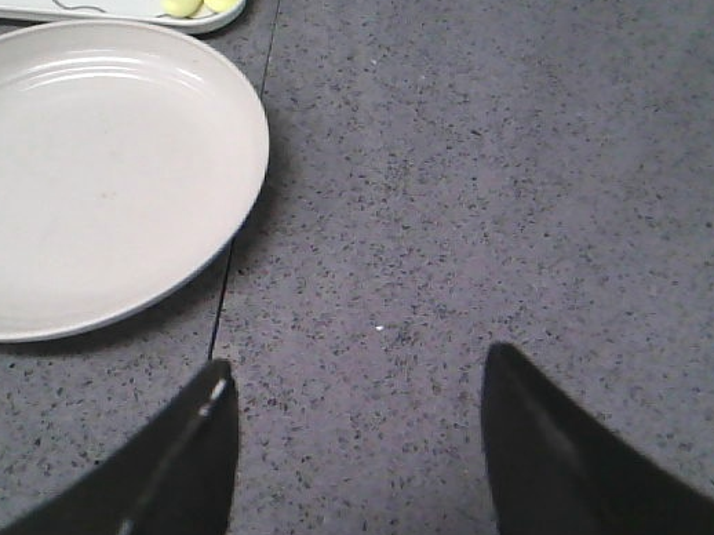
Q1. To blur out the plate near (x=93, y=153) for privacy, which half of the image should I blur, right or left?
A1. Left.

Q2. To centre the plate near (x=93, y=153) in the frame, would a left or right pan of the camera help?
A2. Left.

